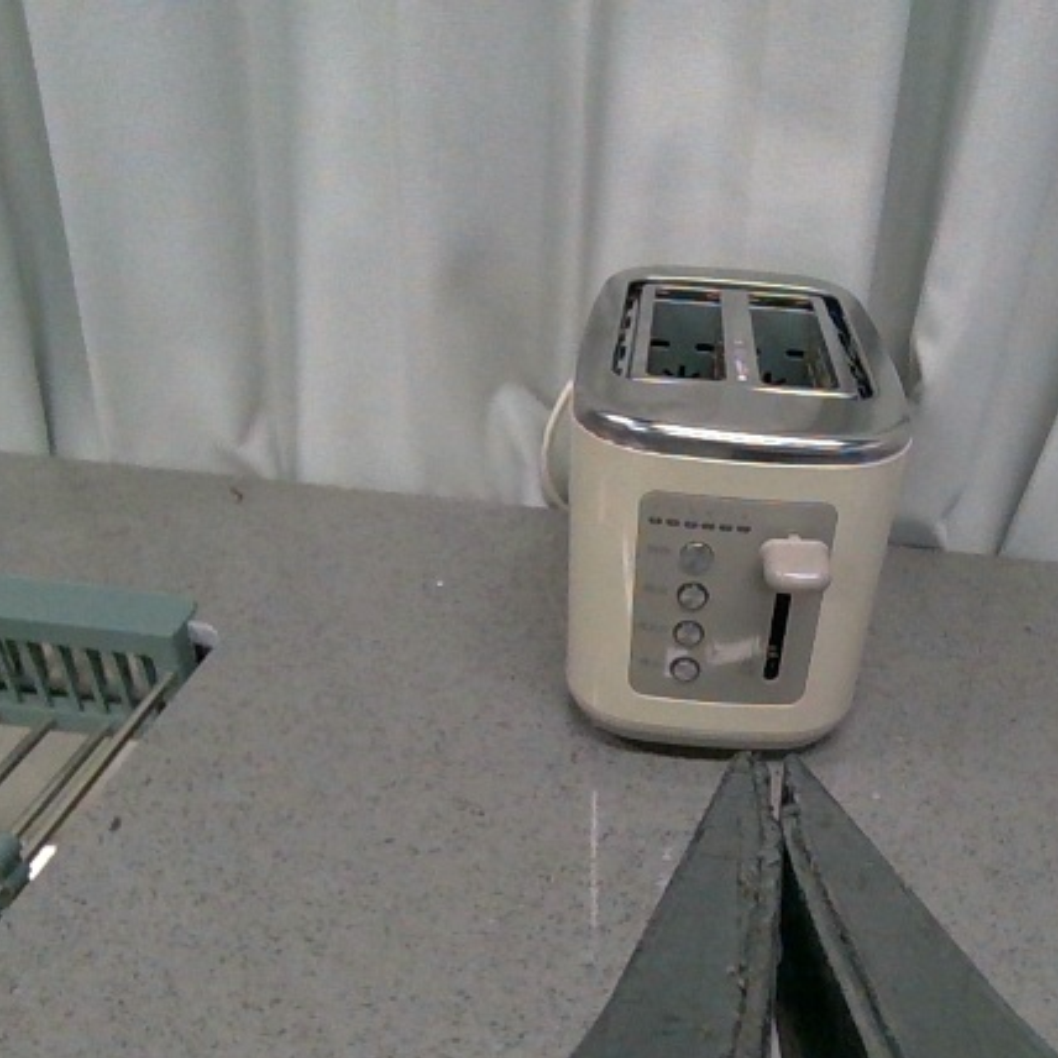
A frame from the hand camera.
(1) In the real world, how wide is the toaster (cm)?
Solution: About 14.1 cm
